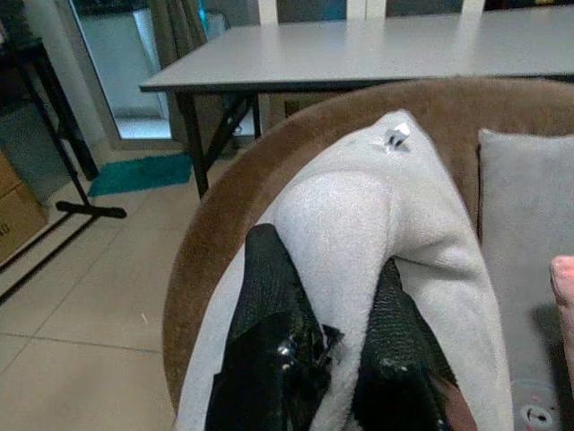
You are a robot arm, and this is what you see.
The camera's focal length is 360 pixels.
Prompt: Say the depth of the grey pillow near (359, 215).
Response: 6.4 cm

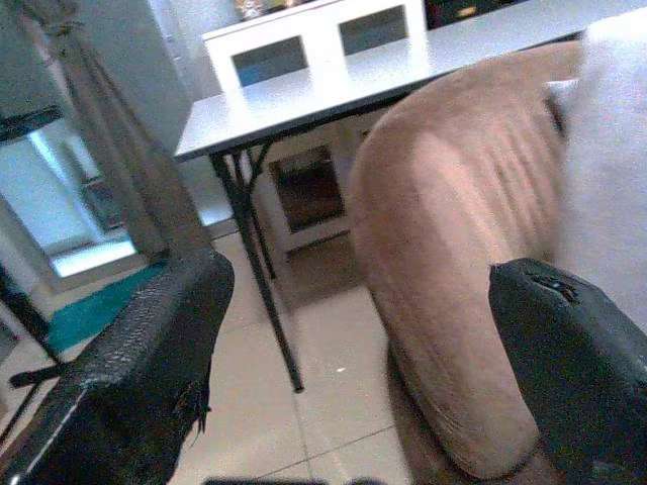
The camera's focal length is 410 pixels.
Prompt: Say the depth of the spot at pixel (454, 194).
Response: 53.6 cm

